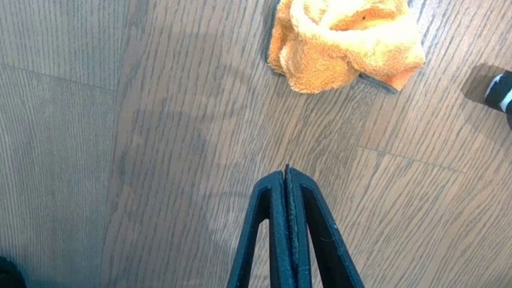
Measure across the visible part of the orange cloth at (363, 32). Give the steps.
Actual size ≈ 12.9 cm
Edge pixels: (272, 32), (418, 32)
Size in pixels = 418 − 272 = 146 px
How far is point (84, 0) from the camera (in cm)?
36.5
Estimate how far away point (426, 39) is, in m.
0.378
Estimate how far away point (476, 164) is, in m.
0.433
